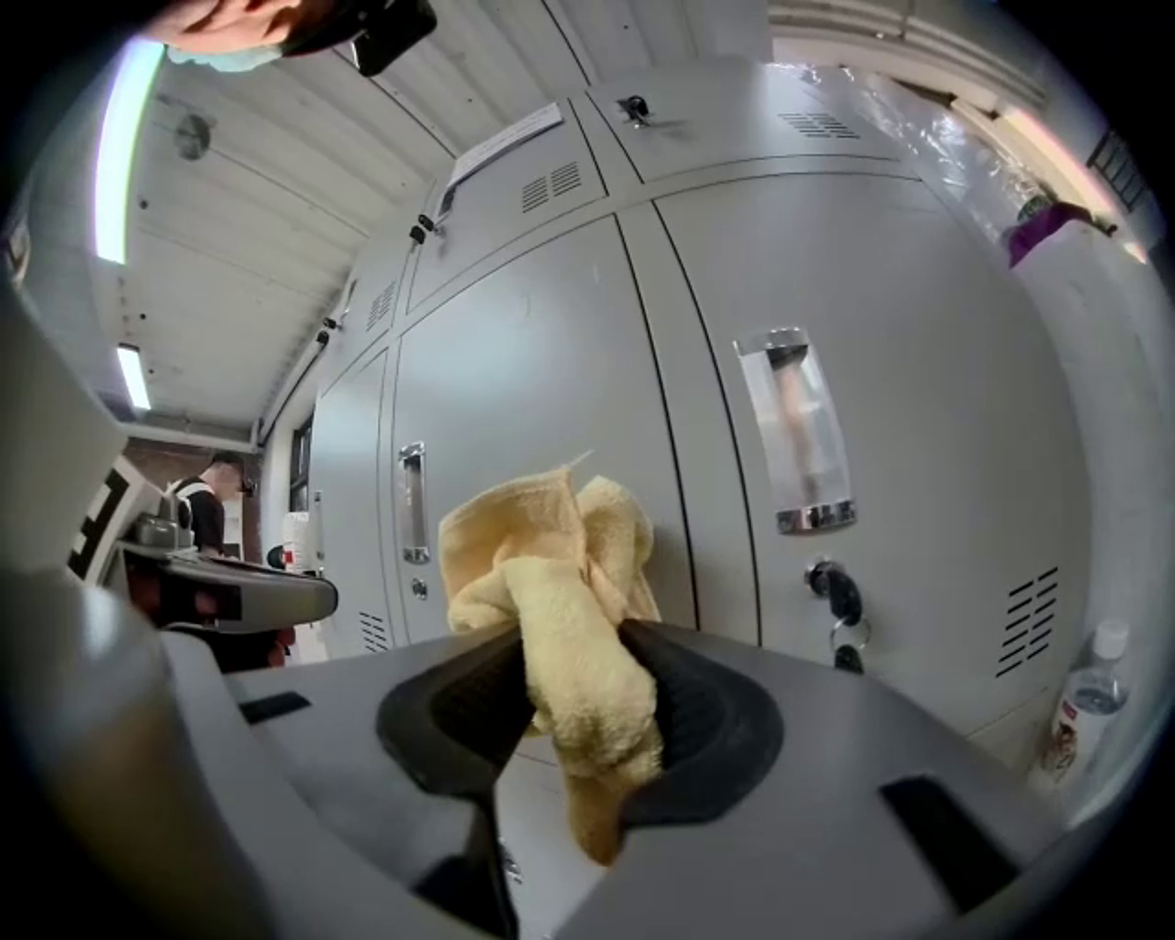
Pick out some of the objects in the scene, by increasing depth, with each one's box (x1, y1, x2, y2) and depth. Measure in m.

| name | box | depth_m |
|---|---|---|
| gray metal locker | [393, 217, 694, 643] | 0.180 |
| gray metal locker | [310, 349, 395, 657] | 0.286 |
| gray metal locker | [319, 185, 433, 389] | 0.340 |

